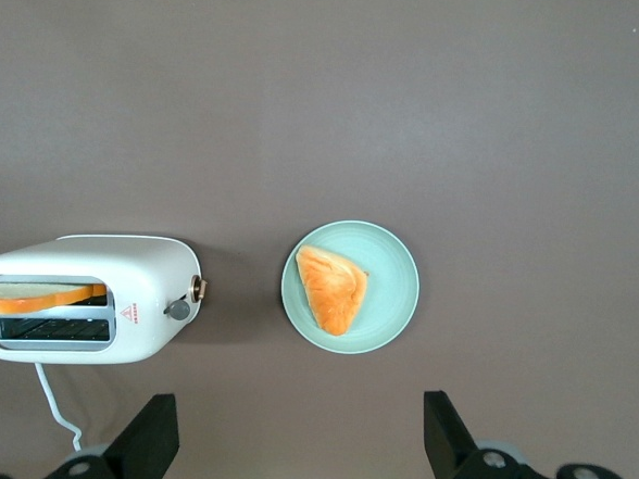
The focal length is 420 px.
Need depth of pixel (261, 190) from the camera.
611 millimeters
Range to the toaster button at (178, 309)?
495 millimeters
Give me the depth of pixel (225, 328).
640 millimeters
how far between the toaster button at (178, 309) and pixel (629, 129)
666 millimeters
